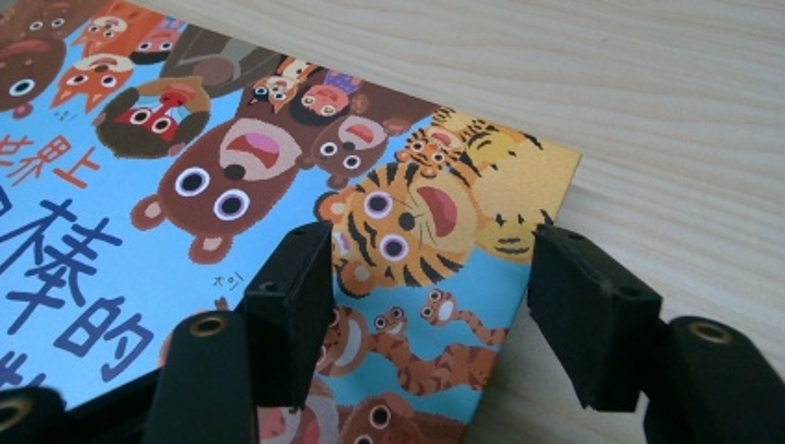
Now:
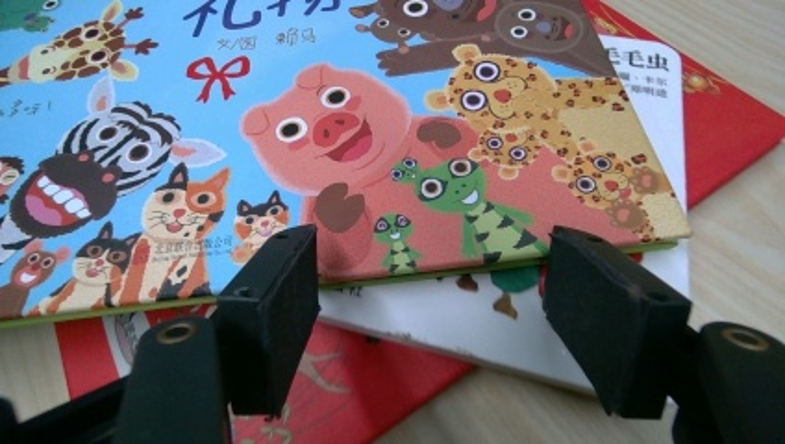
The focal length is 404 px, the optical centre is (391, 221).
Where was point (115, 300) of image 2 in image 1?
out of view
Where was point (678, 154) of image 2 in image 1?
hidden
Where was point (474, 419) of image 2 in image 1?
out of view
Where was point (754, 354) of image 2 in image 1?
on the gripper
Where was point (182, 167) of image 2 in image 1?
out of view
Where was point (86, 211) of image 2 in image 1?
out of view
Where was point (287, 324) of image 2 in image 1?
on the gripper
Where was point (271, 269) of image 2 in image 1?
on the gripper
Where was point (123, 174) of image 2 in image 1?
out of view
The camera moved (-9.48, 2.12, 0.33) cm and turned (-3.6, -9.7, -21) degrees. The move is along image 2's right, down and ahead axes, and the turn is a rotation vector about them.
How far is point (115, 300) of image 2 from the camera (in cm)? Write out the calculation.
Same point in image 1: out of view, so can't triangulate
Depth ≈ 9.9 cm
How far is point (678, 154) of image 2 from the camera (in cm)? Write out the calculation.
Same point in image 1: hidden, so can't triangulate
Depth ≈ 11.7 cm
